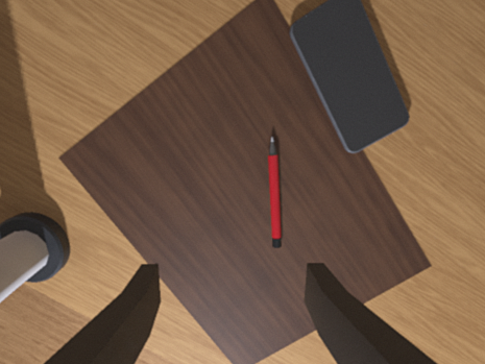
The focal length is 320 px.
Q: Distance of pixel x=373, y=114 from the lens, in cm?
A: 36.4 centimetres
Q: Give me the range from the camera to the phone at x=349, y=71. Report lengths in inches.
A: 13.9 inches
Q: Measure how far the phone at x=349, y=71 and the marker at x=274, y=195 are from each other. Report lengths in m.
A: 0.155 metres
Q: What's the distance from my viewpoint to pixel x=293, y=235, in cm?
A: 39.9 centimetres
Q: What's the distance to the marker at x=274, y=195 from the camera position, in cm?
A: 37.6 centimetres
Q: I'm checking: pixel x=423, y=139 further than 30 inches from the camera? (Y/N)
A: N
